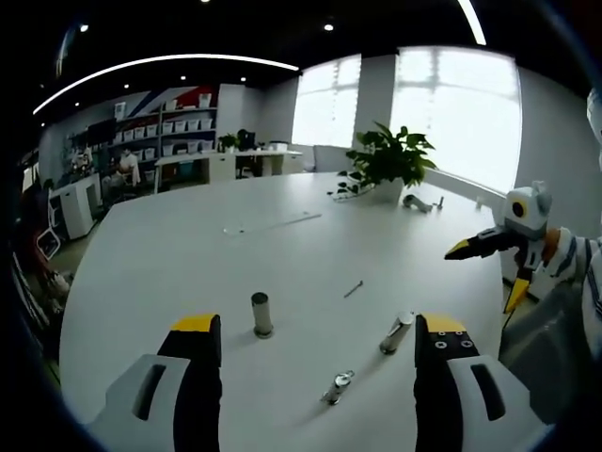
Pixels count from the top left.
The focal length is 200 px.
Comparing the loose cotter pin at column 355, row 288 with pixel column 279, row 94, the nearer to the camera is the loose cotter pin at column 355, row 288.
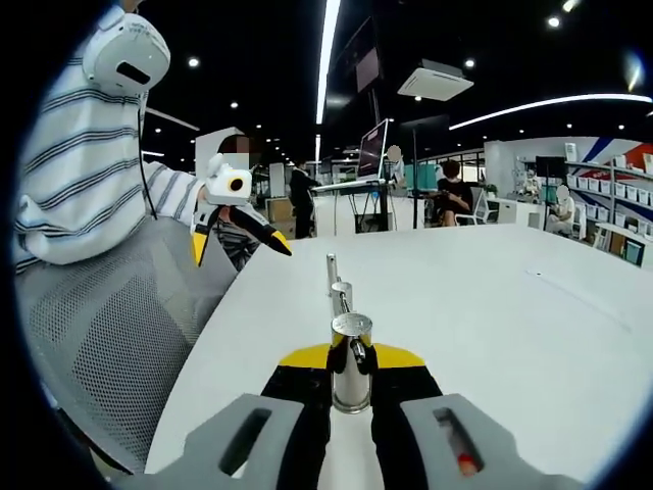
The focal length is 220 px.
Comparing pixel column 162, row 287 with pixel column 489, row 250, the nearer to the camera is pixel column 162, row 287.
